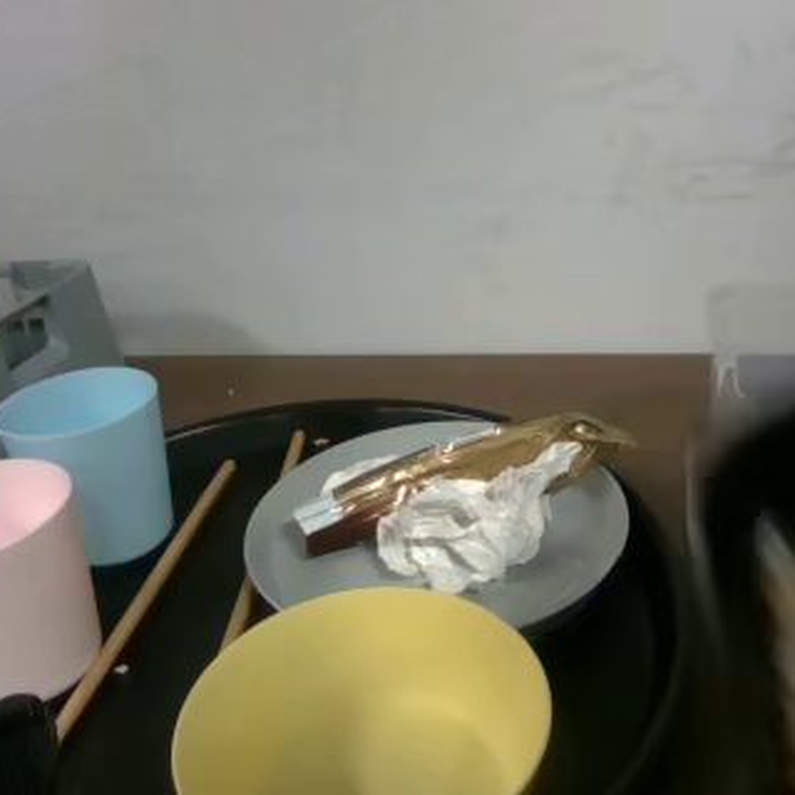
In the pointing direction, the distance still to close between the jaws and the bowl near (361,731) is 16 cm.
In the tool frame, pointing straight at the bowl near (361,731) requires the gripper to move down.
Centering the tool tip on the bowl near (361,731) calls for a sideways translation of 3 cm left.
